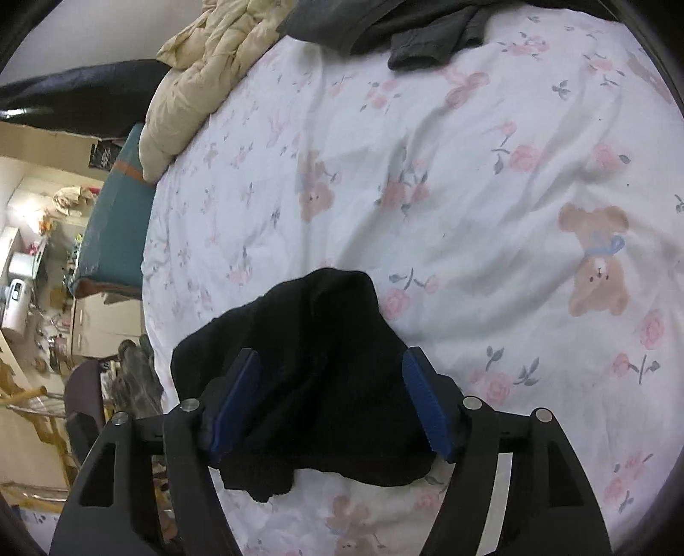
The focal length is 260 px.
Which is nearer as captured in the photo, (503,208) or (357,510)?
(503,208)

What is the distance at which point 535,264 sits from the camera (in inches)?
4.17

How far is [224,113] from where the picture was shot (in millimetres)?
446

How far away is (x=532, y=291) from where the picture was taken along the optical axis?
0.106 metres

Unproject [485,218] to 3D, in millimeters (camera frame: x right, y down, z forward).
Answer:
(87, -38, 127)

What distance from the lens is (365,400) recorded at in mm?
149

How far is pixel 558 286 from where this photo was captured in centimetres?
9.6

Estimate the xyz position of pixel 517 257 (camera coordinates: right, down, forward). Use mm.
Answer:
(98, -15, 114)

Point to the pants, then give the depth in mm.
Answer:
(316, 363), 170 mm

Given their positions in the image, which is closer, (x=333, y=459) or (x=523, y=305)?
(x=523, y=305)

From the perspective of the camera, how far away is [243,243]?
0.286 m

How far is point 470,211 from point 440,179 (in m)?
0.030

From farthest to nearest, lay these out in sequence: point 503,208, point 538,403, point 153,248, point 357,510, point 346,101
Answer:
point 153,248 > point 346,101 > point 357,510 > point 503,208 > point 538,403

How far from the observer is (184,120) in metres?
0.498

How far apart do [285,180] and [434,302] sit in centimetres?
19.3

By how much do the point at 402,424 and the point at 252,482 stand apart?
0.487 feet

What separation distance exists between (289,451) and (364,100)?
30.2cm

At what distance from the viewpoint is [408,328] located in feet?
0.497
